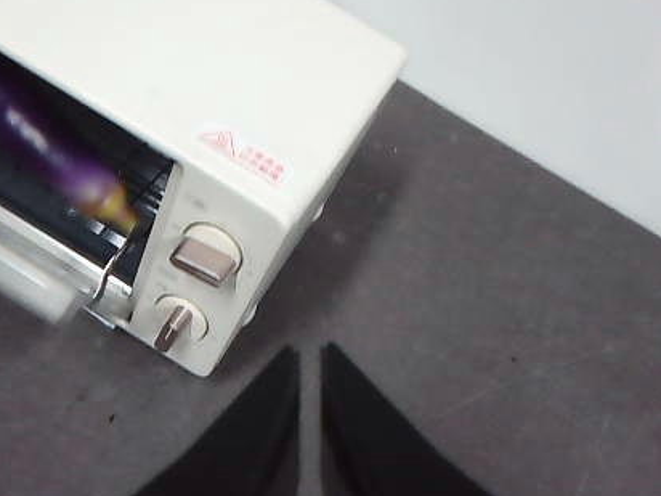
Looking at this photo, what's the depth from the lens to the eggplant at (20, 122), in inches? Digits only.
17.9
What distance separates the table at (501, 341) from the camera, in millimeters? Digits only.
661
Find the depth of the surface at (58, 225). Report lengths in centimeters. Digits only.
46.0
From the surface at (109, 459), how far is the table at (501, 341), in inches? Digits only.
13.9
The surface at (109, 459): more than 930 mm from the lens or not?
no
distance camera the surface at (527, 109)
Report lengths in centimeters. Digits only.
81.6
